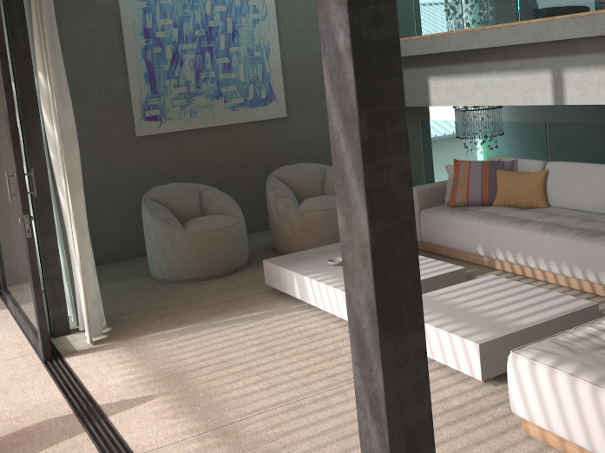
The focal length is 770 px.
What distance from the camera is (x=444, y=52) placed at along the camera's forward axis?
7934 millimetres

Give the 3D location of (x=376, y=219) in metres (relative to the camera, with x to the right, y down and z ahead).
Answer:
(0.15, -0.02, 1.59)

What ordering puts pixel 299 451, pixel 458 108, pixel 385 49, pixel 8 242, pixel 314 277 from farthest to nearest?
pixel 458 108
pixel 8 242
pixel 314 277
pixel 299 451
pixel 385 49

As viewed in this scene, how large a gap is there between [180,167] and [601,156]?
13.8 ft

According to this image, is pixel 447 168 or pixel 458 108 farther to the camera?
pixel 458 108

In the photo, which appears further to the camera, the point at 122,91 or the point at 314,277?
the point at 122,91

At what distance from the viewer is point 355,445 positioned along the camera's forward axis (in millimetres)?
3635

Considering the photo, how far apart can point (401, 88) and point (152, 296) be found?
5189 mm

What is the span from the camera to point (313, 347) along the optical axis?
4.92m

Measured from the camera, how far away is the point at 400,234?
1.63 m

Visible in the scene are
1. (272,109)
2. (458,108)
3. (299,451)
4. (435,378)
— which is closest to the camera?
(299,451)

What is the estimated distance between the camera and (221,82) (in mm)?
8131

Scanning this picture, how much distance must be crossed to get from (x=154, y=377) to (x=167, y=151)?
145 inches

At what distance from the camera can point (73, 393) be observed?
4.66 metres

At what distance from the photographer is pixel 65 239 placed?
571 cm

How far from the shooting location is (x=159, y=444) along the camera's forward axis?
3.87m

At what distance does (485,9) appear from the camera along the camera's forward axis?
7.15 m

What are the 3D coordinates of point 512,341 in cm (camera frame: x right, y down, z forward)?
(111, 61, 411)

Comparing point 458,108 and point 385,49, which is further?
point 458,108

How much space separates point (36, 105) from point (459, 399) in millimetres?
3484

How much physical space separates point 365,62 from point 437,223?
521cm

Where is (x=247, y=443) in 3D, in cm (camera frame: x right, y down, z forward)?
(-26, 103, 378)

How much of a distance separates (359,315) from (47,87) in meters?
4.25
